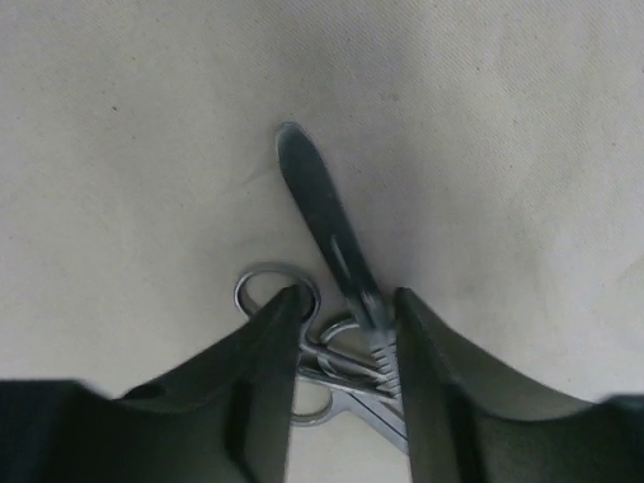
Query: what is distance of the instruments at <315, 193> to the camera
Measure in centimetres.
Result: About 13.5 cm
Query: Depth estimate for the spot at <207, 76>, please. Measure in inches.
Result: About 4.9 in
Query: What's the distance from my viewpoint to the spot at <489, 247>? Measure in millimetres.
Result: About 141 mm
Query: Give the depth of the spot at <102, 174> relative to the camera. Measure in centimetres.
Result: About 13.7 cm
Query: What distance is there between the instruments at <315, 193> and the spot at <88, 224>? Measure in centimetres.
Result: About 6.5 cm
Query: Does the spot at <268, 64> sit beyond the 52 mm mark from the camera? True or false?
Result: True
